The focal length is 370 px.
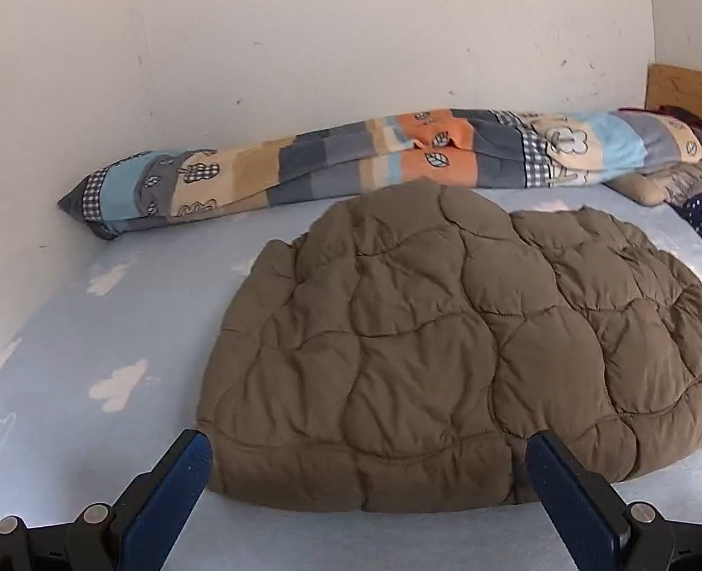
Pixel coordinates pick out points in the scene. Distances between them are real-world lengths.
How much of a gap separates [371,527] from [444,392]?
0.117 meters

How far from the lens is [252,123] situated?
1197mm

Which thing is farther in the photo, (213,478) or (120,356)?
(120,356)

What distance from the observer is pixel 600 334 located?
0.797 ft

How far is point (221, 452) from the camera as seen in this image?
0.222m

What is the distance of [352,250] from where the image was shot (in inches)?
13.66

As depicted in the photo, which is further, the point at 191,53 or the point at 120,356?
the point at 191,53

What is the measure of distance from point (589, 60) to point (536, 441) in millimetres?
1469

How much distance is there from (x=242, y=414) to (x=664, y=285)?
0.411 meters

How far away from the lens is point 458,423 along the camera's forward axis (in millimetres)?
208

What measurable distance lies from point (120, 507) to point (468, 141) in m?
0.871

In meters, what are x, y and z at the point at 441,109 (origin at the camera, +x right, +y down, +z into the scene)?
(0.297, -0.604, 1.143)

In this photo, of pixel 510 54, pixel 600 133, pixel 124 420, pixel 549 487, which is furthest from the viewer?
pixel 510 54

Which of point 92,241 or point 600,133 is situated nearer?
point 600,133

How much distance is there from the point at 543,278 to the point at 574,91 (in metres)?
1.223

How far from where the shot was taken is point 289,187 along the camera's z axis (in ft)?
2.737

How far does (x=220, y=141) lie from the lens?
1.230 m

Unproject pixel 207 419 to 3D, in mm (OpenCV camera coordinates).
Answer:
(-104, 93, 241)

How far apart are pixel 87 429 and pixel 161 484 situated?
0.397 meters

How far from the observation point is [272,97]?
1147 mm

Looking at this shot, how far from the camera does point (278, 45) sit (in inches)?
41.17

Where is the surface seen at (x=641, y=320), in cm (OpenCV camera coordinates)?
(23.8, 2.2, 23.8)

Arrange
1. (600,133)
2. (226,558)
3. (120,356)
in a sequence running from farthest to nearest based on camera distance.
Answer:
(600,133), (120,356), (226,558)
